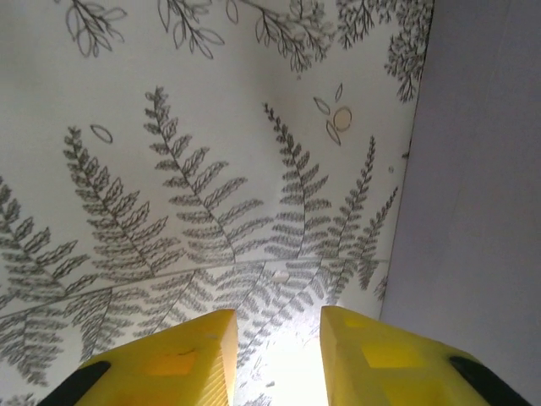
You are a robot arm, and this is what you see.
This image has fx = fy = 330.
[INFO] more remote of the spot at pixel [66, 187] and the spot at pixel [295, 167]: the spot at pixel [295, 167]
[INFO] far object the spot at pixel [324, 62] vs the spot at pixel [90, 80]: the spot at pixel [324, 62]
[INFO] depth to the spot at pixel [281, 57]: 9 cm
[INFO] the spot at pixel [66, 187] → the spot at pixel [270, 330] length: 9 cm
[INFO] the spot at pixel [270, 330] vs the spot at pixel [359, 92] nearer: the spot at pixel [359, 92]
